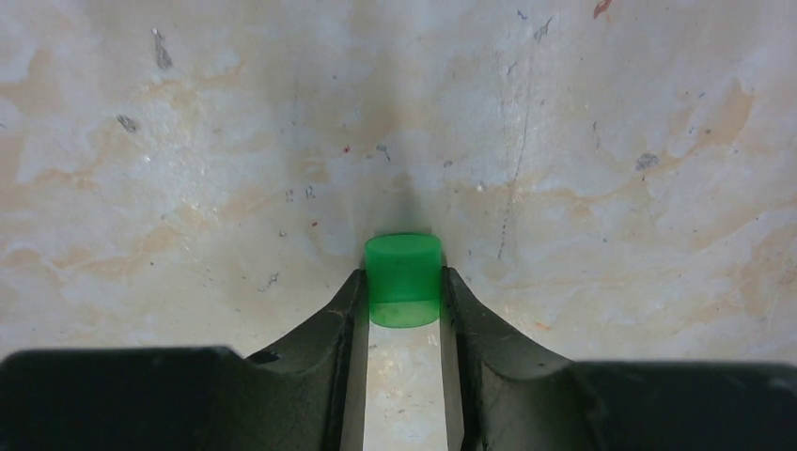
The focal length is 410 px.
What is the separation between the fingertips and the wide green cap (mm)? 19 millimetres.
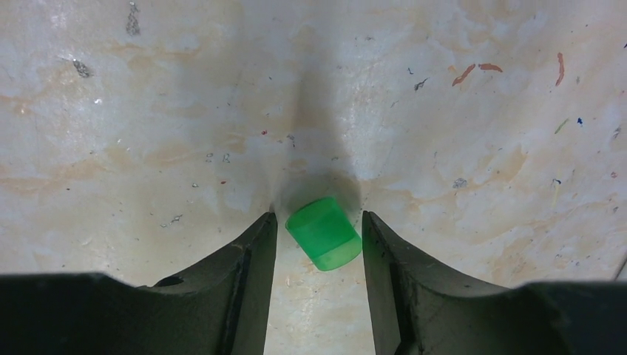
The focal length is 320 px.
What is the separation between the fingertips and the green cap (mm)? 7 millimetres.
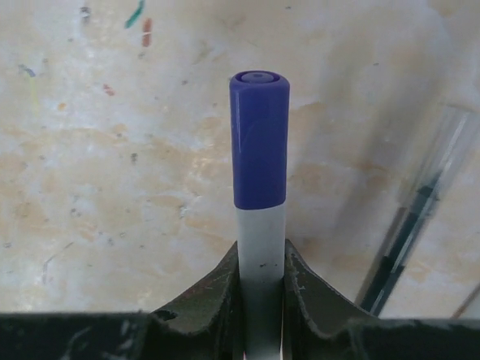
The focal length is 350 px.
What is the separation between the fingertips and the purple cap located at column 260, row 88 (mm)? 87 millimetres.
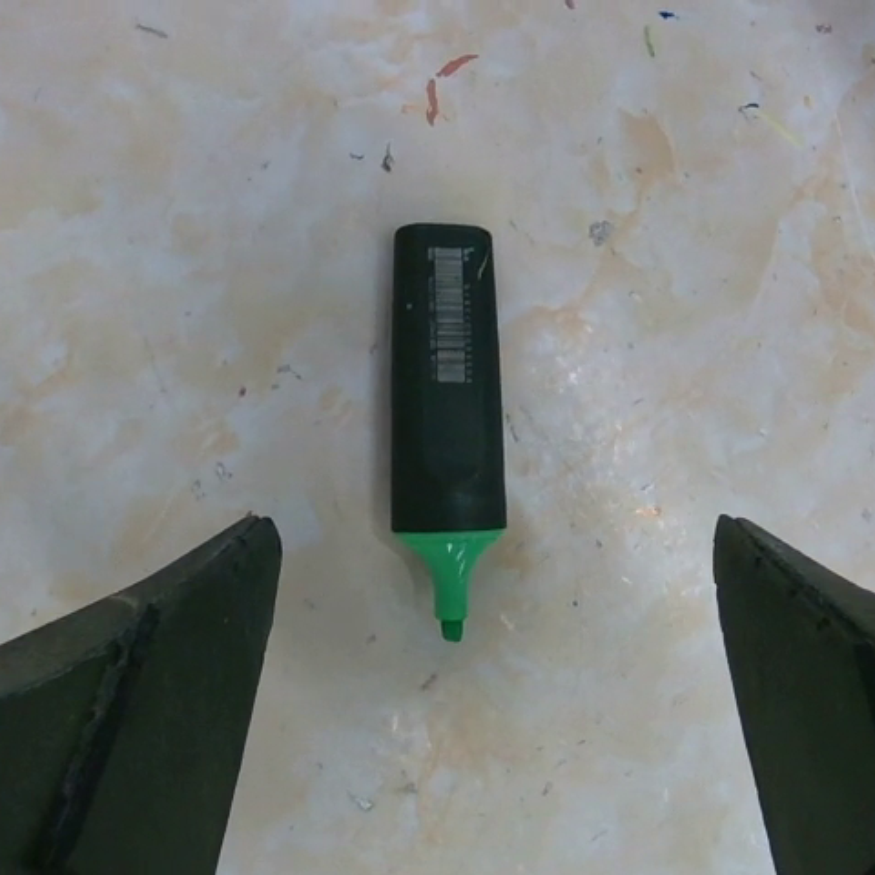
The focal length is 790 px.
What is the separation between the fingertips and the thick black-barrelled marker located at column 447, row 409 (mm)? 44 millimetres.
